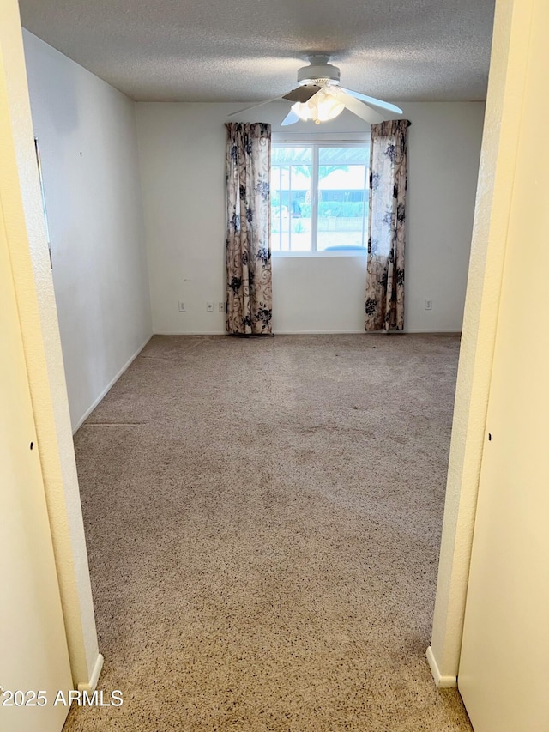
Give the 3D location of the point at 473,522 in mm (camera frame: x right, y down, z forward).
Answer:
(550, 430, 1415)

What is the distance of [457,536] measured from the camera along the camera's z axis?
1438mm

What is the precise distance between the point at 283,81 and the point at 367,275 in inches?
85.6

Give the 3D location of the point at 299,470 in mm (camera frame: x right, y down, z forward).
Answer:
(141, 584, 2863)

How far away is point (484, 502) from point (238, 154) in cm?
465

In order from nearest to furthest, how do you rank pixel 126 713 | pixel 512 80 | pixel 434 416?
pixel 512 80, pixel 126 713, pixel 434 416

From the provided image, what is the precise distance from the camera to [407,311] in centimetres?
575

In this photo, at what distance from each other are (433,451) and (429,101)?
3825 millimetres

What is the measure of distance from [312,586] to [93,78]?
152 inches

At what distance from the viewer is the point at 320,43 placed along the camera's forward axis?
3.04 meters

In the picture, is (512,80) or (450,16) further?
(450,16)

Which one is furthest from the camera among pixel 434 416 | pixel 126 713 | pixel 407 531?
pixel 434 416

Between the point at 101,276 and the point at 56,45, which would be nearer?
the point at 56,45

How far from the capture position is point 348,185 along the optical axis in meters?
5.50

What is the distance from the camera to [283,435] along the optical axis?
330 centimetres

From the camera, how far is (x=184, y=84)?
4234 millimetres

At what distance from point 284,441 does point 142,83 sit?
3.18 metres

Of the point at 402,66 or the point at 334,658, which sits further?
the point at 402,66

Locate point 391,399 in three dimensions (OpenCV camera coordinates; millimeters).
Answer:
(891, 255, 3906)

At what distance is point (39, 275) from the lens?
1.22m

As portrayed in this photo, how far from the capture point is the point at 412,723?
147 cm

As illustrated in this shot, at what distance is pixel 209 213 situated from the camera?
5441mm

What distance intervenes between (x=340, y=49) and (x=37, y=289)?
2.83m
